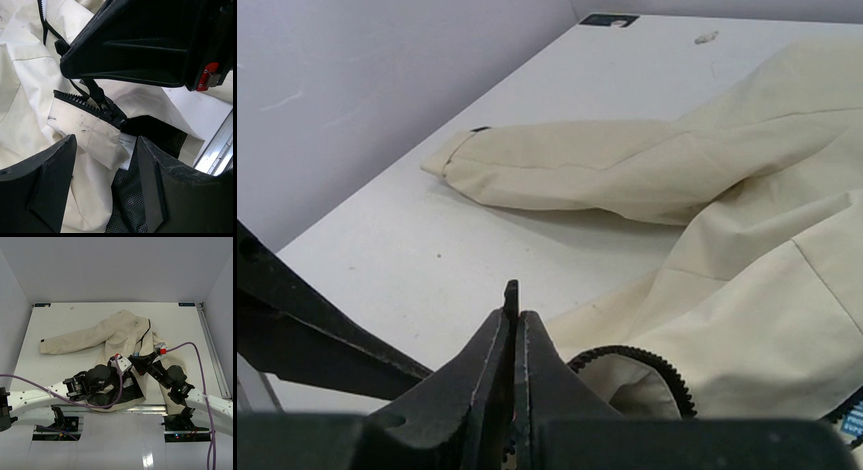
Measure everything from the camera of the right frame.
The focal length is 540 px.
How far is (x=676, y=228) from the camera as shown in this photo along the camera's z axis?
0.465 metres

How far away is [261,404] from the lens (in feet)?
1.642

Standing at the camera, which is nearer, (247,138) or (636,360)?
(636,360)

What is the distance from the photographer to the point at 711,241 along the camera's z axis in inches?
13.90

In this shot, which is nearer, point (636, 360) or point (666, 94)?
point (636, 360)

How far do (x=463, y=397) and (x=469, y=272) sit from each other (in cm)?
44.9

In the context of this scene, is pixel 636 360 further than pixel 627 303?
No

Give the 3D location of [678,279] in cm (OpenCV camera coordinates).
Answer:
(8.9, 3.1, 37.2)

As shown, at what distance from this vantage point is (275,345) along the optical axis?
6.69 inches

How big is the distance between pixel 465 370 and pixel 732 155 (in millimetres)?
317

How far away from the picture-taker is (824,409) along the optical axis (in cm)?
23.5

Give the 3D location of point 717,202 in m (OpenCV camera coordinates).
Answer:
(0.121, -0.023, 0.392)

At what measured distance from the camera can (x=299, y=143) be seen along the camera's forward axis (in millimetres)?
708

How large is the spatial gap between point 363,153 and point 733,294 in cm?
64.6

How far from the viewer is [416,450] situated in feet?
0.134

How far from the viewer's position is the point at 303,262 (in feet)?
2.168

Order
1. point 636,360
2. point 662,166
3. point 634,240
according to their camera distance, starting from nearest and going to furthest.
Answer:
point 636,360, point 662,166, point 634,240

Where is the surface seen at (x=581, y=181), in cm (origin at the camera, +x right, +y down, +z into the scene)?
(2.8, -4.7, 48.0)

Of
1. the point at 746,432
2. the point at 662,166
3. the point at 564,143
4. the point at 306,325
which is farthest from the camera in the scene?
the point at 564,143

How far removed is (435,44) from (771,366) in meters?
0.698

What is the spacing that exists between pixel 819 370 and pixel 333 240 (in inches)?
23.51

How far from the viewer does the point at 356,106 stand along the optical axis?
0.741 m

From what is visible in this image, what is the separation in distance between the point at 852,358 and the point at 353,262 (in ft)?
1.740
